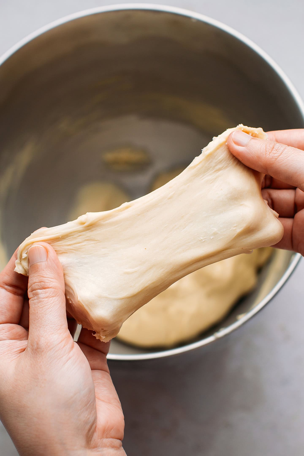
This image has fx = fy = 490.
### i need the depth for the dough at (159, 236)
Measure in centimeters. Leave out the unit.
28.6

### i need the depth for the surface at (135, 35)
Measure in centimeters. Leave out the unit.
37.8

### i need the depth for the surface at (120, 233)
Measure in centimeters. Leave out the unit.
28.8

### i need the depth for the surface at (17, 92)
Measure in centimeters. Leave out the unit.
38.0

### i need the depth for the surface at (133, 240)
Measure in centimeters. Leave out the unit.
28.8

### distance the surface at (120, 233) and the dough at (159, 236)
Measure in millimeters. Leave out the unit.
23

